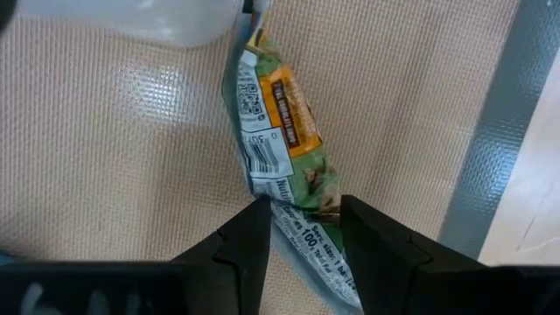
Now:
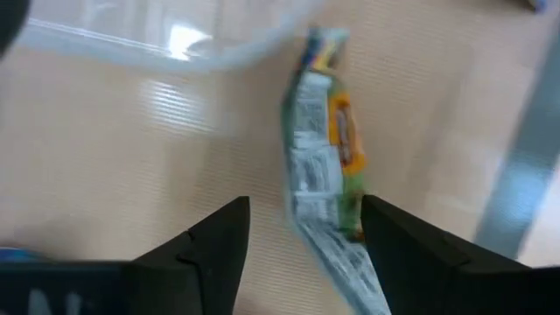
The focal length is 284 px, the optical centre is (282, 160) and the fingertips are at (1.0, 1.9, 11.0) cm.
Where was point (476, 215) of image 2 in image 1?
[448, 190]
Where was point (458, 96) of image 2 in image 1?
[424, 66]
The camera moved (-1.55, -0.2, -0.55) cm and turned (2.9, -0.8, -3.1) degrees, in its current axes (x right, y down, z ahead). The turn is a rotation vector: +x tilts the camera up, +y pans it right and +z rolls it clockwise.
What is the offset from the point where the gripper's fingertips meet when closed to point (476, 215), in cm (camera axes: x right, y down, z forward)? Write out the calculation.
Same point in image 1: (448, 190)
Lens distortion: small
With the camera's turn undone = (448, 190) rotated by (-2.9, 0.8, 3.1) degrees = (452, 214)
Parallax in x = 452 − 476 = -24 px
Pixels from centre = 452 − 282 = 170 px
Depth = (focal length × move right − pixels from centre × move ahead) ÷ parallax = (284 × (-1.55) − 170 × (-0.55)) ÷ (-24) = (-440.2 − (-93.5)) ÷ (-24) = -346.7 ÷ (-24) = 14.4 cm
Right of the camera ≈ 10.0 cm
Down from the camera ≈ 2.8 cm
Offset = (right, down, depth) − fingertips = (10.0, 2.8, 14.4) − (1.0, 1.9, 11.0) = (9.0, 0.9, 3.4) cm
Would the fingertips close on that exact spot? no
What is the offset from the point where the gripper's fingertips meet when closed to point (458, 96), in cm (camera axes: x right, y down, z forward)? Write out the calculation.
Same point in image 1: (424, 66)
Lens distortion: small
With the camera's turn undone = (424, 66) rotated by (-2.9, 0.8, 3.1) degrees = (431, 89)
Parallax in x = 431 − 458 = -27 px
Pixels from centre = 431 − 282 = 149 px
Depth = (focal length × move right − pixels from centre × move ahead) ÷ parallax = (284 × (-1.55) − 149 × (-0.55)) ÷ (-27) = (-440.2 − (-81.95)) ÷ (-27) = -358.25 ÷ (-27) = 13.3 cm
Right of the camera = (x − centre x) × depth ÷ focal length = (458 − 282) × 13.3 ÷ 284 = 8.2 cm
Down from the camera = (y − centre y) × depth ÷ focal length = (96 − 160) × 13.3 ÷ 284 = -3.0 cm
Offset = (right, down, depth) − fingertips = (8.2, -3.0, 13.3) − (1.0, 1.9, 11.0) = (7.2, -4.9, 2.3) cm
Would the fingertips close on that exact spot? no
